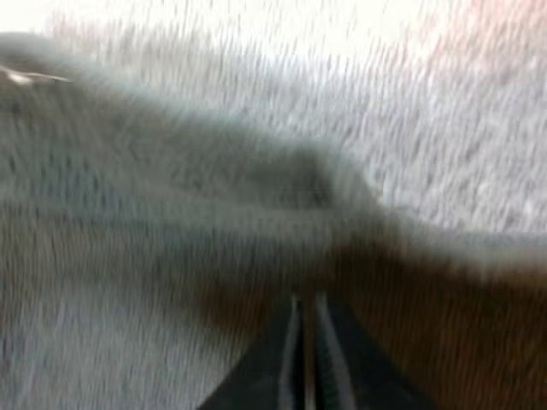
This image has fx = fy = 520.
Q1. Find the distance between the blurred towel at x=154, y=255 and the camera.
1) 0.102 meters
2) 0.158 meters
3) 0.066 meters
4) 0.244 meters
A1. 2) 0.158 meters

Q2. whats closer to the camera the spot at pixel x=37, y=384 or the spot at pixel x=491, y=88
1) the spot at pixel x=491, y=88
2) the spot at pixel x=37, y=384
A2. 1) the spot at pixel x=491, y=88

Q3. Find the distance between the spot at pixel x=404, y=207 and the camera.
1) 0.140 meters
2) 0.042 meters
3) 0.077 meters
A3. 1) 0.140 meters

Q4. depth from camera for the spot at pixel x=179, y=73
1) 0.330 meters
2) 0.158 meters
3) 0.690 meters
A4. 2) 0.158 meters

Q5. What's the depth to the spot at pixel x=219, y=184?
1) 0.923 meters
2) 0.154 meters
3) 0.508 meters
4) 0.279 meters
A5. 2) 0.154 meters

